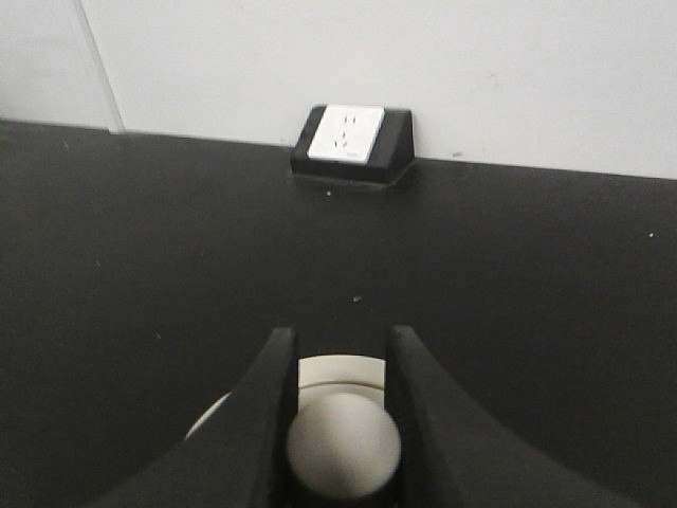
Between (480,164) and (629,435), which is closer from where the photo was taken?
(629,435)

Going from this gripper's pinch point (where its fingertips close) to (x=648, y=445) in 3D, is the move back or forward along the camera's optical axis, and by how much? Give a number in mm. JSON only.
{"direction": "forward", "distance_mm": 198}

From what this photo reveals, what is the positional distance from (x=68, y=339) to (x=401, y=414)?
1.468 ft

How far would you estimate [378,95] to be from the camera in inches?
27.54

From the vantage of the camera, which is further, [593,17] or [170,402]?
[593,17]

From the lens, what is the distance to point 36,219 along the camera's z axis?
0.691 m

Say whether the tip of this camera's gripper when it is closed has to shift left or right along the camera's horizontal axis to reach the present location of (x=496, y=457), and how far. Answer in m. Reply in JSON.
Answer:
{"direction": "right", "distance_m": 0.021}

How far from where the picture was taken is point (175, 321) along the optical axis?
0.473 m

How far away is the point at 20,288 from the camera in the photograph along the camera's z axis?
0.551 m

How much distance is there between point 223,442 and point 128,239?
586mm

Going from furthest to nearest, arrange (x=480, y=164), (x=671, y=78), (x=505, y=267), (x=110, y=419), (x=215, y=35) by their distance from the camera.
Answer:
(x=215, y=35) > (x=480, y=164) > (x=671, y=78) > (x=505, y=267) > (x=110, y=419)

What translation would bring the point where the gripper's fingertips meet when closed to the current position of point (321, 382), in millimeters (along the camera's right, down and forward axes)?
(-4, 9, 16)

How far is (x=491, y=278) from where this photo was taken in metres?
0.473

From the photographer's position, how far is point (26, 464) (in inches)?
14.09

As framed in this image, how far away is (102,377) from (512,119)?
0.517 meters

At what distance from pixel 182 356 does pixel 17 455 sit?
128 millimetres

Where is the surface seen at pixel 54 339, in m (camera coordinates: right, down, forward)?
(-0.252, 0.094, 0.471)

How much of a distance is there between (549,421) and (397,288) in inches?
6.89

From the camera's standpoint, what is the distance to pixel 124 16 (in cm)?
83.3

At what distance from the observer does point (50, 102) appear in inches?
40.91

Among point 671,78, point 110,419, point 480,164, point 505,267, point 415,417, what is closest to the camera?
point 415,417

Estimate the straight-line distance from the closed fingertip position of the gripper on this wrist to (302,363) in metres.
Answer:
0.020

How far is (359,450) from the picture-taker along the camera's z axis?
9.6 cm

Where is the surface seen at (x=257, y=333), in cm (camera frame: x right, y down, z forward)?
(-6.8, 8.5, 44.6)

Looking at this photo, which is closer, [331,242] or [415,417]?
[415,417]

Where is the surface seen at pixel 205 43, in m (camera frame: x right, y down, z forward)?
(-0.196, -0.285, 0.787)

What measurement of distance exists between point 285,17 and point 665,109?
467 mm
